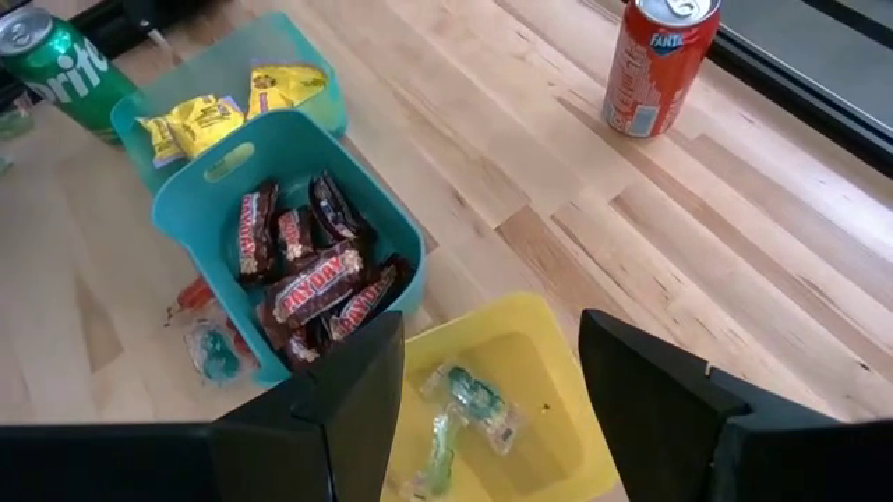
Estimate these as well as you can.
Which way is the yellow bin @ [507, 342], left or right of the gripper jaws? right
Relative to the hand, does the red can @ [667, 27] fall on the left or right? right
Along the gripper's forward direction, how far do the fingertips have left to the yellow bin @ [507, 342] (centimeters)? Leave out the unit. 21.0
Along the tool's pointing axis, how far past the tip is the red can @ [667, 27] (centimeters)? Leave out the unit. 24.2
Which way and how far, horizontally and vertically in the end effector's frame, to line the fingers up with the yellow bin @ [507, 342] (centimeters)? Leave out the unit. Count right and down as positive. [2.9, 13.4]
